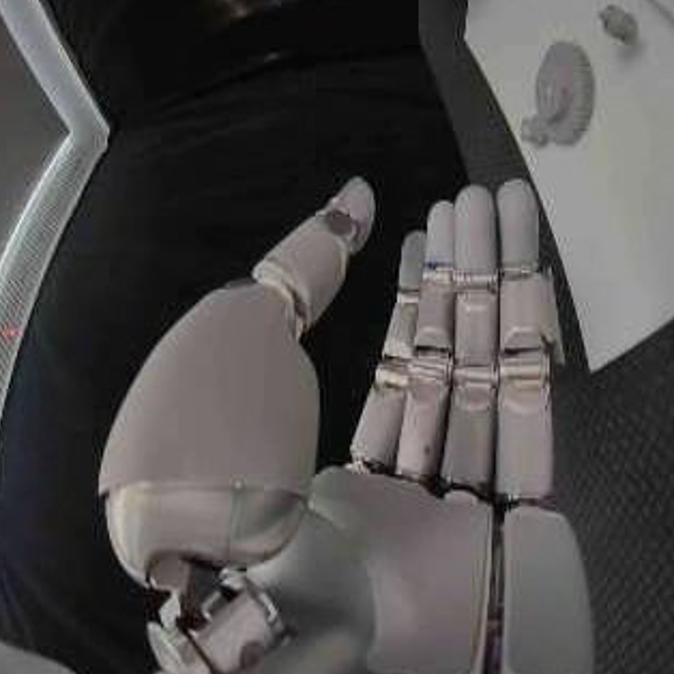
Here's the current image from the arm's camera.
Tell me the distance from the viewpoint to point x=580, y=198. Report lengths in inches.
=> 6.1 in
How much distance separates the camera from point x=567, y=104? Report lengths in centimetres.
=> 13.1 cm
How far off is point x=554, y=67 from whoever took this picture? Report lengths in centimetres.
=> 13.2 cm
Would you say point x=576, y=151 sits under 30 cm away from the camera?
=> Yep
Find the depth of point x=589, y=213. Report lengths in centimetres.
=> 14.7 cm
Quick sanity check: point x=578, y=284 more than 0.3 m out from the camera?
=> Nope
